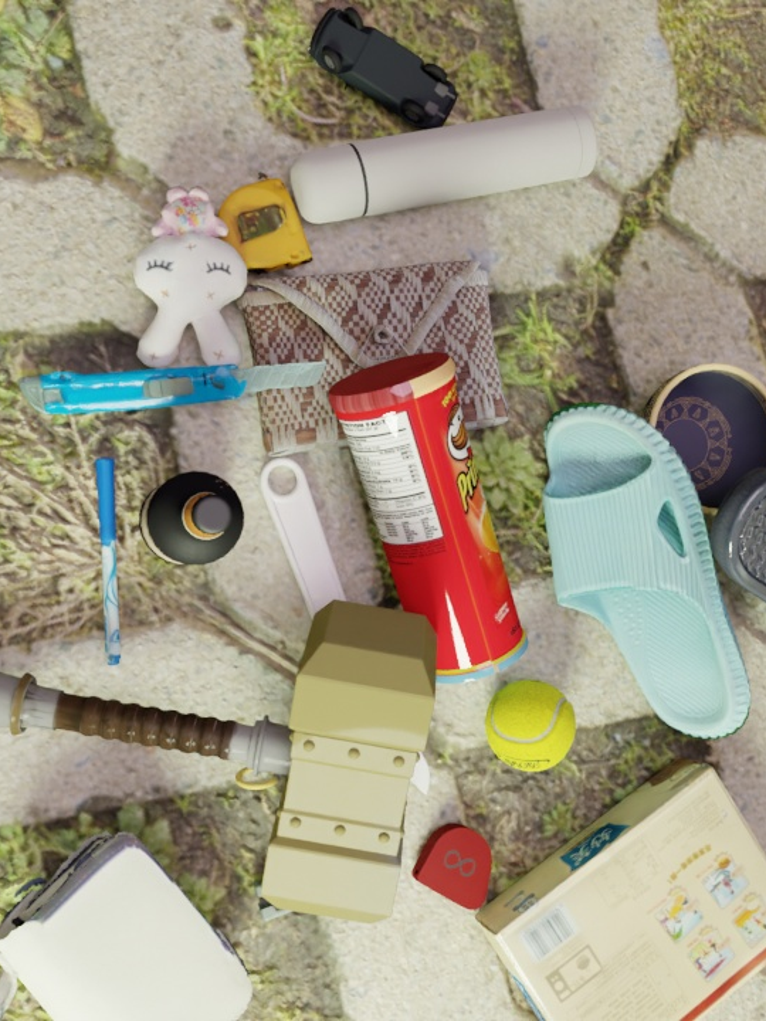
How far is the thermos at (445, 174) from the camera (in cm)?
94.3
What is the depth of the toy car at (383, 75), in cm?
94.1
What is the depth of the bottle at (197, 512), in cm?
82.1
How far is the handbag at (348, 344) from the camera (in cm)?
92.8
